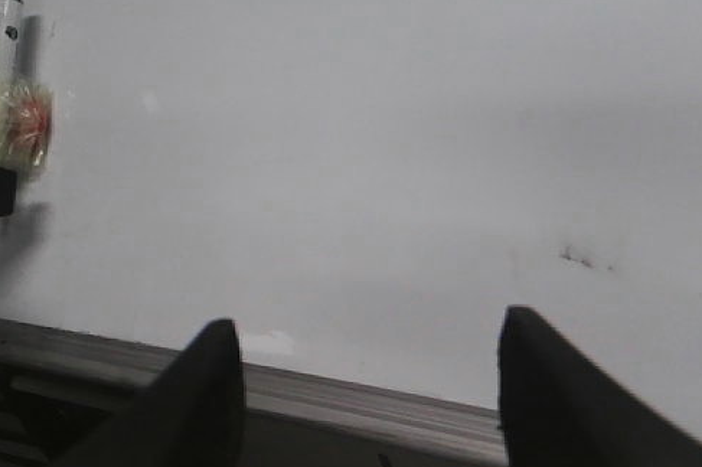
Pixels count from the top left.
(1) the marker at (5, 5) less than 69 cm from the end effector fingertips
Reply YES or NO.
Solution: YES
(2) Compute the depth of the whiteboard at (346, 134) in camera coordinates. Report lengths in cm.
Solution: 29.8
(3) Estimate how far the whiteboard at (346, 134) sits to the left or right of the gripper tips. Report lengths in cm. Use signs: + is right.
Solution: -0.8
